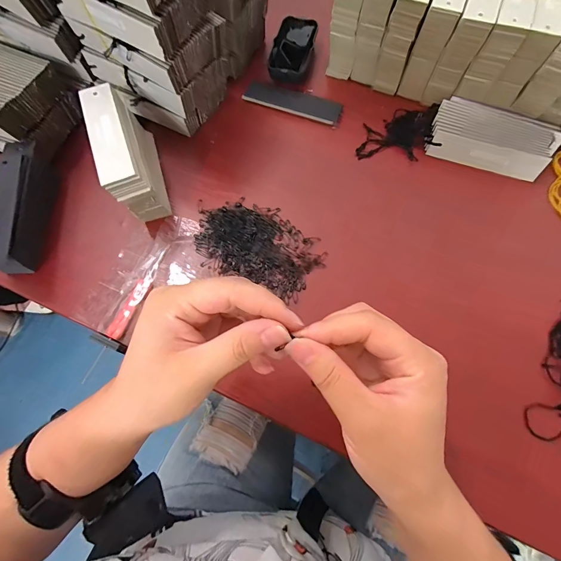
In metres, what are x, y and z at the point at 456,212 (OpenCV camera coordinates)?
(0.211, -0.082, 0.399)

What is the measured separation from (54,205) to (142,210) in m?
0.143

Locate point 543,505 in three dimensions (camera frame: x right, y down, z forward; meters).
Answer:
(0.224, 0.192, 0.283)

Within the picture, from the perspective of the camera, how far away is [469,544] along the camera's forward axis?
178mm

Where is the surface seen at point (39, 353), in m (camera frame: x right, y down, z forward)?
(-0.833, 0.251, 1.151)

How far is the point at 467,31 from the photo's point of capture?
0.354 metres

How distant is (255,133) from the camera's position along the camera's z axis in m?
0.427

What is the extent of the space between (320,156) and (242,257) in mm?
167

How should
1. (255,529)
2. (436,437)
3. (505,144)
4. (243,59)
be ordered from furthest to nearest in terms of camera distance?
(243,59), (505,144), (255,529), (436,437)

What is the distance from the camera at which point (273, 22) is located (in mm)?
466

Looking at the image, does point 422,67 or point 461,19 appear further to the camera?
point 422,67

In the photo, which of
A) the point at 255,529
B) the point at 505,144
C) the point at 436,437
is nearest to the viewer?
the point at 436,437

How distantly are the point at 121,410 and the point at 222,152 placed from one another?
0.330 metres

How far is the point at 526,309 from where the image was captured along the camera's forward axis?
34.5 cm

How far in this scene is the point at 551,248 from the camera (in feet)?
1.206

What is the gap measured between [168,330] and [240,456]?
36.6cm

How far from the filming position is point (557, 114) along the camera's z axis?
0.408 meters

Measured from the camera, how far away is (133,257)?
1.171ft

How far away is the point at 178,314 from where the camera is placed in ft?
0.585

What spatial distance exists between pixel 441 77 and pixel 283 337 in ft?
1.334

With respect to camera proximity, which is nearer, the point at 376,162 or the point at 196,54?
the point at 196,54

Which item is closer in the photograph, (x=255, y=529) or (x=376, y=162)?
(x=255, y=529)

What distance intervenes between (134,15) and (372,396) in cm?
35.1
